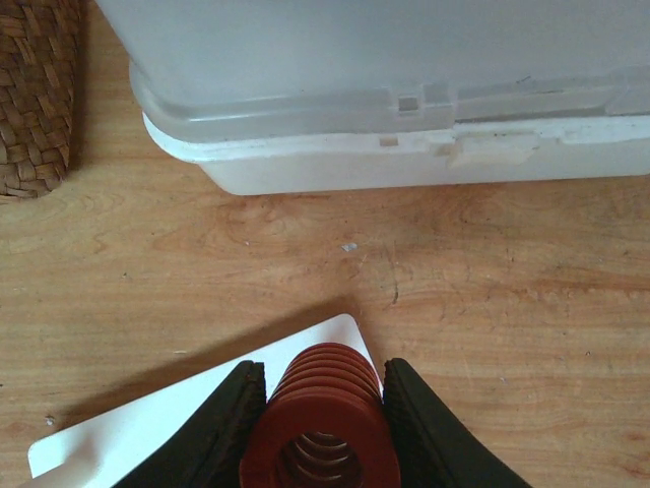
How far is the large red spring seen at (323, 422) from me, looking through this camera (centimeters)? 7.8 cm.
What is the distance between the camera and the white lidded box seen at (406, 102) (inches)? 5.2 in.
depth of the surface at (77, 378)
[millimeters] 197 mm.
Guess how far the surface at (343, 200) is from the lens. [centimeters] 21.7 cm.
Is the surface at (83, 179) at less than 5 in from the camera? No.
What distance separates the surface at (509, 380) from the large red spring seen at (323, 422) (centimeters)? 15.4 cm.
